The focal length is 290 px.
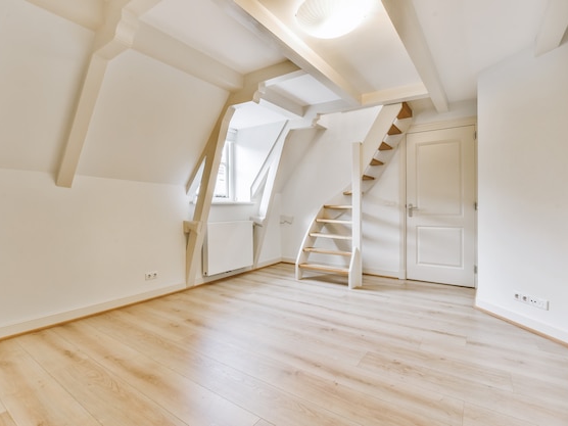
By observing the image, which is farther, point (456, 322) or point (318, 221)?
point (318, 221)

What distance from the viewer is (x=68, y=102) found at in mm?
2112

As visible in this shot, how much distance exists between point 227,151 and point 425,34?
10.2ft

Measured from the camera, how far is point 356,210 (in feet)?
12.0

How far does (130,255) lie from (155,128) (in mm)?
1314

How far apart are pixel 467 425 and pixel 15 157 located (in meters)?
3.29

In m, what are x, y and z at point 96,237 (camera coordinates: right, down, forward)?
(-1.76, 0.23, 2.67)

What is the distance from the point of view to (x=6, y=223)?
2.16 m

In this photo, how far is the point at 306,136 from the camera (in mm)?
4569

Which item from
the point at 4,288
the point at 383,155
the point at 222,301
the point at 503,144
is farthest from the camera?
the point at 383,155

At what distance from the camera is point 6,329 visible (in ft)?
7.04

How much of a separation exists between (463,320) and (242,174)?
3363 millimetres

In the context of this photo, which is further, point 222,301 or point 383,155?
point 383,155

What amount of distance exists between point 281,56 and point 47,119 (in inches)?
74.5

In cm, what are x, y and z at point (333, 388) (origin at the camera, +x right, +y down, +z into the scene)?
(27, 96, 159)

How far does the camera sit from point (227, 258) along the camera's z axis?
384 cm

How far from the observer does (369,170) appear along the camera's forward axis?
4.06 meters

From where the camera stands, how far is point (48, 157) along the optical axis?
230cm

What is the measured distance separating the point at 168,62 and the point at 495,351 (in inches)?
126

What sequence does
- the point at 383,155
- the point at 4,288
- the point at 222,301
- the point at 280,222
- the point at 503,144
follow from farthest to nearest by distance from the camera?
1. the point at 280,222
2. the point at 383,155
3. the point at 222,301
4. the point at 503,144
5. the point at 4,288

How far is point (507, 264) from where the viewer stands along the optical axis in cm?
255

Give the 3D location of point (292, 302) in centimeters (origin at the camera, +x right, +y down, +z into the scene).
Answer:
(9, 93, 300)

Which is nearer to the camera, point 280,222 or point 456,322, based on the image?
point 456,322
